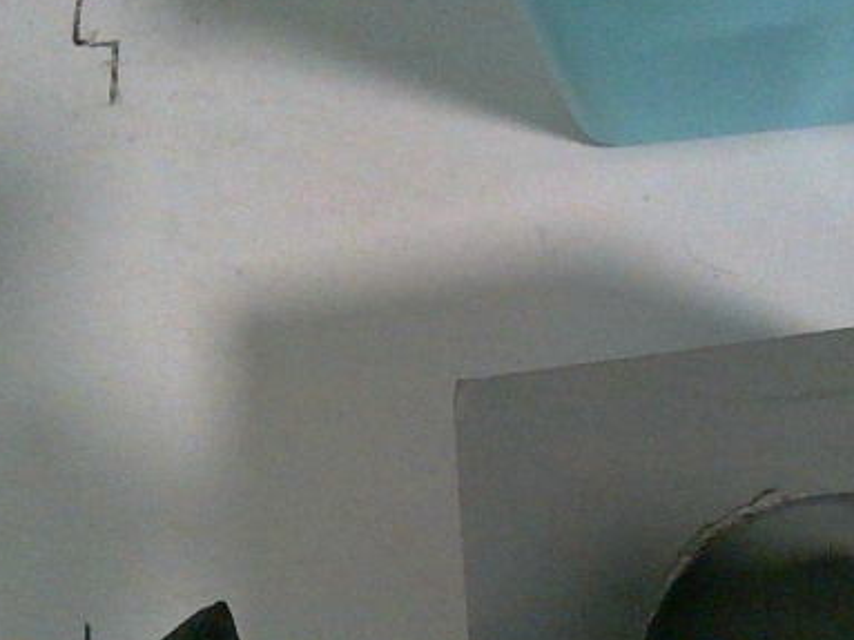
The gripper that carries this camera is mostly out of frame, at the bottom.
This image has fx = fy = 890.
is the blue box at (694, 10) left of the jaws
=> no
Would a 8 in advance of the TCP along its approach vector fall short of the blue box at (694, 10)?
=> no
